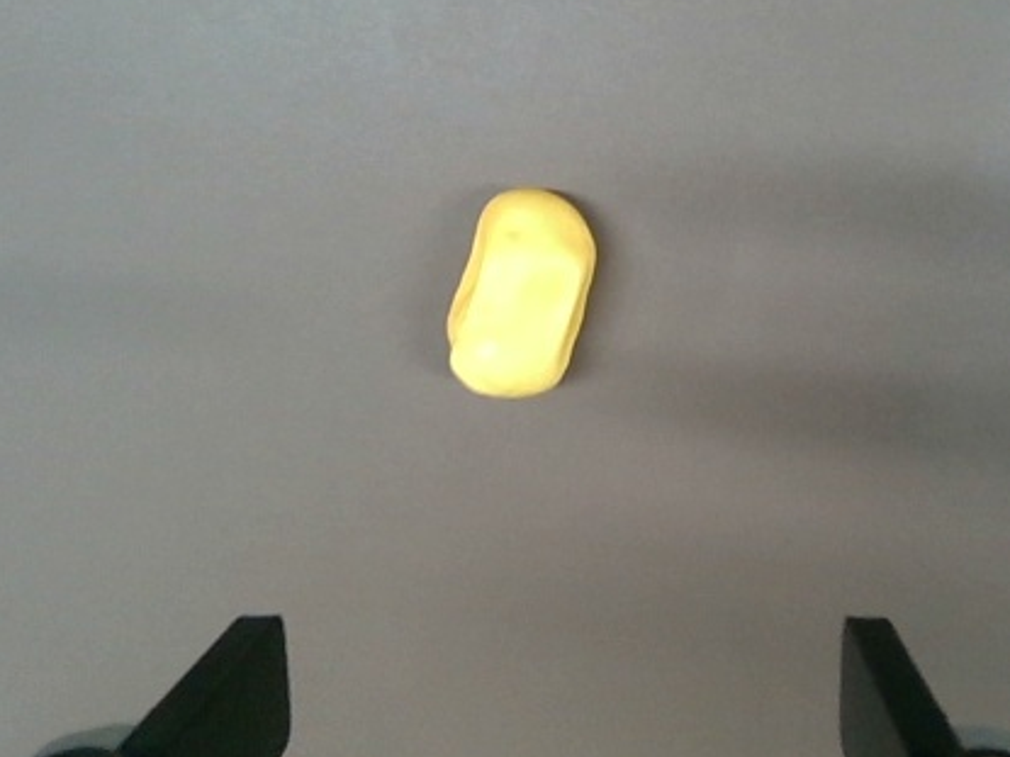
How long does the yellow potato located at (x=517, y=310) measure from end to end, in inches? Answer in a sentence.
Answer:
The object referred to as the yellow potato located at (x=517, y=310) is roughly 3.4 in long.
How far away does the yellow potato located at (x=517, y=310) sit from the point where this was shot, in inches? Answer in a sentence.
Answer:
The camera sees the yellow potato located at (x=517, y=310) at a depth of 14.7 in.
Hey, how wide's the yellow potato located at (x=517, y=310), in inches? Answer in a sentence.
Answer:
The span of the yellow potato located at (x=517, y=310) from edge to edge is 1.9 in.
